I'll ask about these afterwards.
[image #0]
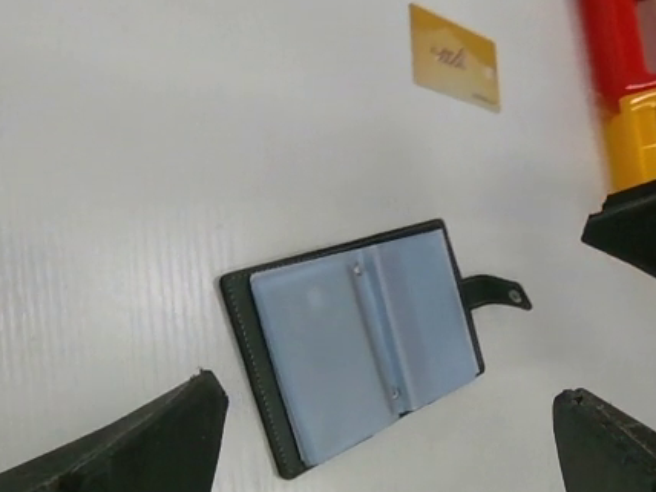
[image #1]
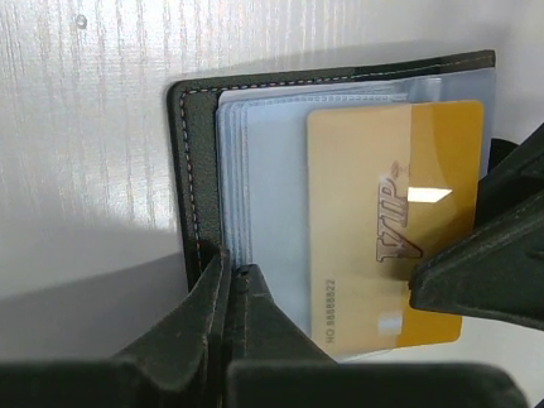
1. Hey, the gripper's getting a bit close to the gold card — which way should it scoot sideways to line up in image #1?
right
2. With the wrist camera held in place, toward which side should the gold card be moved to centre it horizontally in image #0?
left
